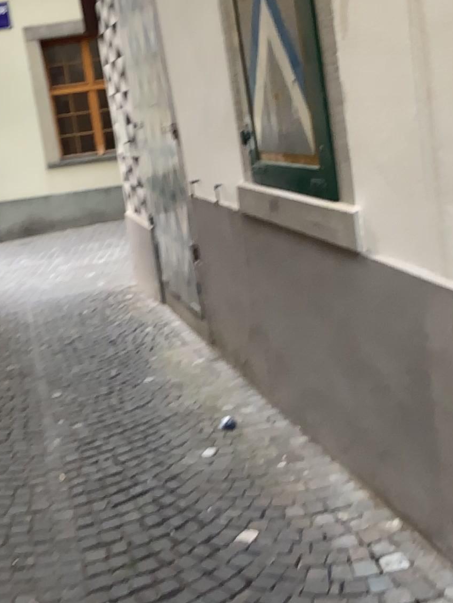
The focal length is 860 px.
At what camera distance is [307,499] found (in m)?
3.15

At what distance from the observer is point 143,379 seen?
16.2 feet

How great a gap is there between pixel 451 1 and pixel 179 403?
2.86 m

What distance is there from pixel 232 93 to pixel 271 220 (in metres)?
0.62

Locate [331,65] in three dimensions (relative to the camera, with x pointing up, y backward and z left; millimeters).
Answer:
(751, -2717, -333)

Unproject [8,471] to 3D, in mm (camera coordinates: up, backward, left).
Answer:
(-763, -3825, 978)

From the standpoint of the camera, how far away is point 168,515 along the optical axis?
10.5ft

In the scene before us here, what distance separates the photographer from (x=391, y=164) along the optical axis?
2.46 meters

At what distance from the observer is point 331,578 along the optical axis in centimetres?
263

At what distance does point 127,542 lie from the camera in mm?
3049

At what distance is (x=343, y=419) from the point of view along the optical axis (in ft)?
10.6

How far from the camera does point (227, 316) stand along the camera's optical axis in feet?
15.5

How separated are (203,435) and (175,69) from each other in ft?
6.70

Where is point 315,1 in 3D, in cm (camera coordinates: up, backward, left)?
(95, -270, -28)

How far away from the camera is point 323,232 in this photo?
308 cm
